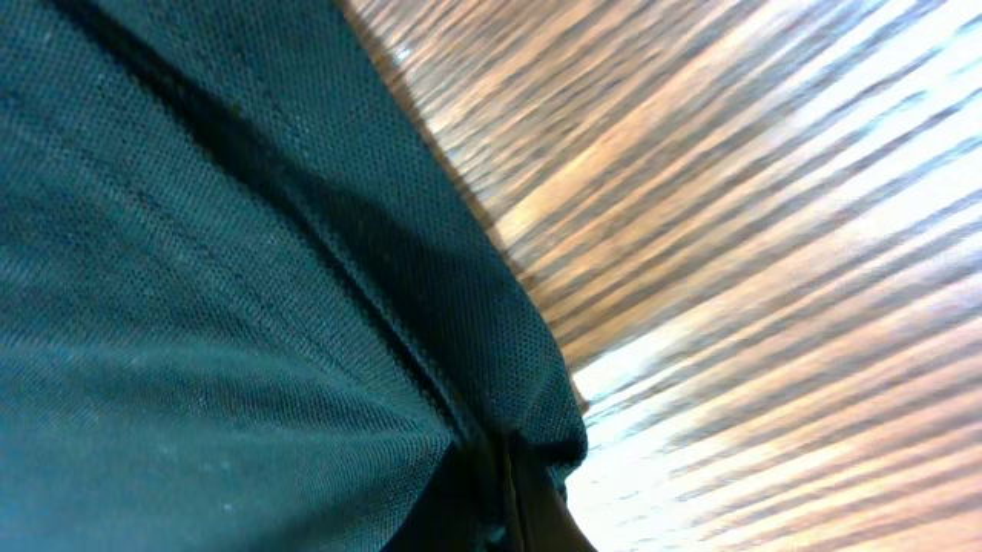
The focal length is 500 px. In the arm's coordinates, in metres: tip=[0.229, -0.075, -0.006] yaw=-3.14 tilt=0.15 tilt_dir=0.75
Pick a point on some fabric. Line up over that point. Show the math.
Fabric: at (278, 339)
Going straight down, the gripper lands at: (488, 434)
Gap right in the image ≈ -0.038 m
Gap up in the image ≈ 0.022 m
Image right, in the arm's axes = (cos(yaw), sin(yaw)) = (cos(-3.14), sin(-3.14)) = (-1.000, -0.002)
Image up, in the arm's axes = (-sin(yaw), cos(yaw)) = (0.002, -1.000)
Move = gap right · image right + gap up · image up = -0.038 · (-1.000, -0.002) + 0.022 · (0.002, -1.000) = (0.038, -0.022) m
New position = tip + move = (0.229, -0.075) + (0.038, -0.022) = (0.267, -0.097) m
Length of the move = √(0.038² + (-0.022)²) = 0.044 m
Lined up before moving (within 0.02 m)? 0.044 ≥ 0.02, so no
